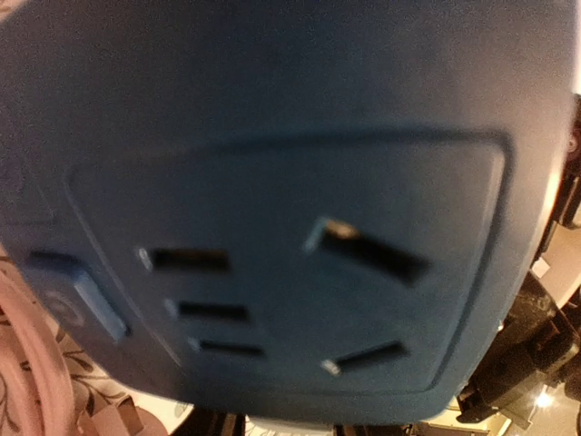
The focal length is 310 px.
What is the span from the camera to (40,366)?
0.197ft

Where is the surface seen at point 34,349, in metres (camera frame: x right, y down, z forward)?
(-0.069, 0.037, 0.059)

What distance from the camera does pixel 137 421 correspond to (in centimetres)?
8.2

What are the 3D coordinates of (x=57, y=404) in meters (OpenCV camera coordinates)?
(-0.065, 0.054, 0.059)

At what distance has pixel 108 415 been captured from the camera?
0.278ft

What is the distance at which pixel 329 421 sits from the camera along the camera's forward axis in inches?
2.28

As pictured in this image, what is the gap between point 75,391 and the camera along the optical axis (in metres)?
0.080

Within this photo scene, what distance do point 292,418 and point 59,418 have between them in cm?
6.7

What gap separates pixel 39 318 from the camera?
0.199ft

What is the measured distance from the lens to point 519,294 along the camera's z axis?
0.082m

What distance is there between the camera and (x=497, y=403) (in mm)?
92

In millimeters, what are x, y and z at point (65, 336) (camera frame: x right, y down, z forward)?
(-75, 42, 81)

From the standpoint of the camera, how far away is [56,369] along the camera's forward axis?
0.060 metres
